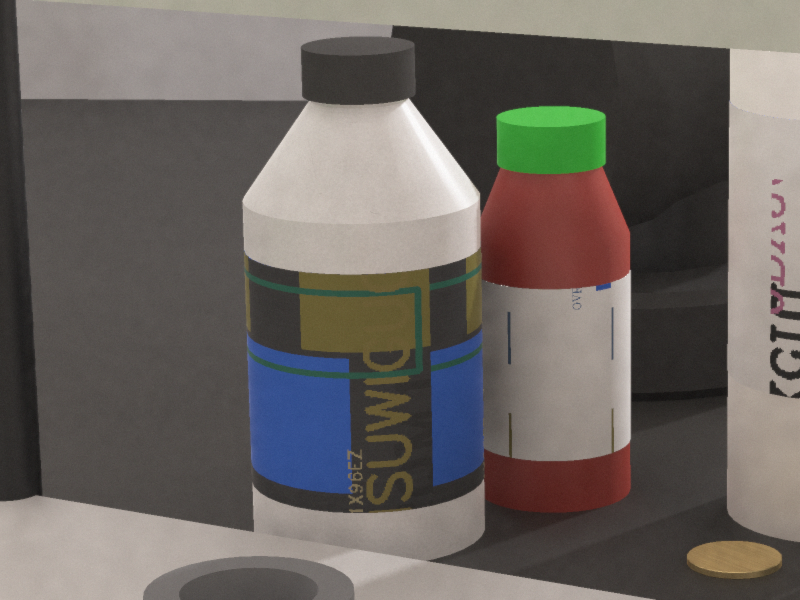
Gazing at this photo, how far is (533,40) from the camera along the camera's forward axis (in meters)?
0.909

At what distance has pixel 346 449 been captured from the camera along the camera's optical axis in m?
0.771

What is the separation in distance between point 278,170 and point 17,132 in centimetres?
7.1

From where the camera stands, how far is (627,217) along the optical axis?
92.1 centimetres

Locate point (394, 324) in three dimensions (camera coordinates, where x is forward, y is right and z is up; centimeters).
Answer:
(76.3, -0.1, -0.6)

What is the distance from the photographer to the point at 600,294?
80.7 centimetres

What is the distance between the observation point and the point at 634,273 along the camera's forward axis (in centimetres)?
93.7

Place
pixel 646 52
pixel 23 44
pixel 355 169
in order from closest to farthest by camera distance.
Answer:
pixel 355 169
pixel 646 52
pixel 23 44

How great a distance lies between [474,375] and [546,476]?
0.047 m

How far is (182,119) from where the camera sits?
1.388 meters

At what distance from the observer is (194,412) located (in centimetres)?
92.0

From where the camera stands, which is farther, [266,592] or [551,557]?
[551,557]

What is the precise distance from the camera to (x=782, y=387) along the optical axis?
783 mm

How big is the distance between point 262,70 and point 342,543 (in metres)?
0.675

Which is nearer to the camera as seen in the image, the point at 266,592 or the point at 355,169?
the point at 266,592

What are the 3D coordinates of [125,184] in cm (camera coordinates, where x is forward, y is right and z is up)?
(125.0, -11.6, 4.9)

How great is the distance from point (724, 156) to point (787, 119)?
0.537 ft

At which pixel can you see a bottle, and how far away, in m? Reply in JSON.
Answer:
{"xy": [555, 317], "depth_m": 0.804}
